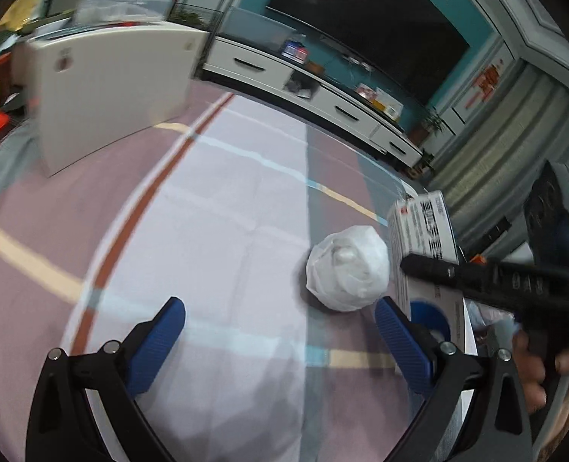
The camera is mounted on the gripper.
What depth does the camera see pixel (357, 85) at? Close to 66.7 in.
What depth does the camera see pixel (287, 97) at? Close to 61.1 in.
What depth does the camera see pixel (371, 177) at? Close to 16.3 in.
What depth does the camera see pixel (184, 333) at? Close to 4.8 in.
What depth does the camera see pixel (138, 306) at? Close to 4.5 in.
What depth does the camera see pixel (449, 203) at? Close to 83.1 in.
